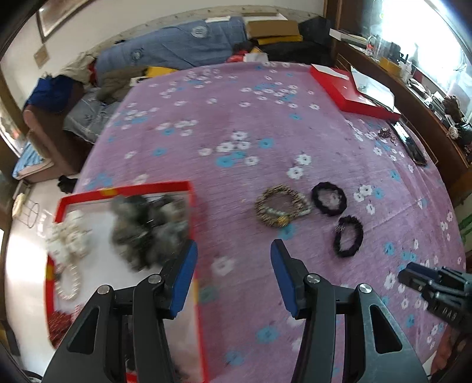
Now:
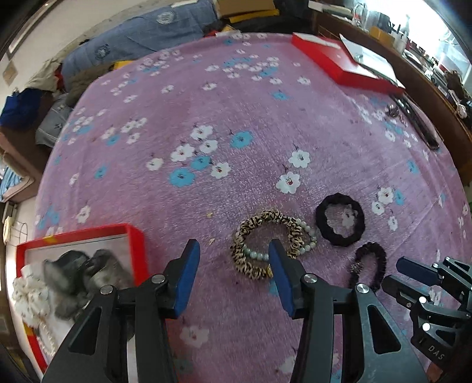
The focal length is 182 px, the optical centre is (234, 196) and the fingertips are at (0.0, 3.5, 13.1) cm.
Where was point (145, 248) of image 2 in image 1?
[197, 202]
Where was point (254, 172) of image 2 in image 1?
[273, 164]
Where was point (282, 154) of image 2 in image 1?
[292, 155]
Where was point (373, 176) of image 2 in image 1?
[357, 176]
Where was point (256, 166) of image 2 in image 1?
[275, 160]
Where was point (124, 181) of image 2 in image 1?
[180, 160]
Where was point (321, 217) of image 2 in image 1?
[315, 195]
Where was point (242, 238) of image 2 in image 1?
[263, 201]
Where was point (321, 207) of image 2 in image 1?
[315, 189]
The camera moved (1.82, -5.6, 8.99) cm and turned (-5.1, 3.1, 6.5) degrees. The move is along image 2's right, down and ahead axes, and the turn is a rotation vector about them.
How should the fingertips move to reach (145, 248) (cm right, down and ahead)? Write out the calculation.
In image 1: (197, 202)
Lens distortion: too large to triangulate
Depth by eye ≈ 15.4 cm
Right of the camera ≈ -8.6 cm
Down from the camera ≈ 4.9 cm
Offset = (right, down, depth) - fingertips = (-8.6, 4.9, 15.4) - (0.0, 3.5, 13.1) = (-8.6, 1.4, 2.3) cm
If I closed now, would that point be between the fingertips? no
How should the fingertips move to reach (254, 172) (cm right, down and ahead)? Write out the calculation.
In image 1: (273, 164)
Lens distortion: too large to triangulate
Depth by eye ≈ 18.3 cm
Right of the camera = (x - centre x) · depth / focal length = (254 - 234) · 18.3 / 182 = 2.0 cm
Down from the camera = (y - centre y) · depth / focal length = (172 - 196) · 18.3 / 182 = -2.4 cm
Offset = (right, down, depth) - fingertips = (2.0, -2.4, 18.3) - (0.0, 3.5, 13.1) = (2.0, -5.9, 5.2) cm
If I closed now, would that point be between the fingertips? no
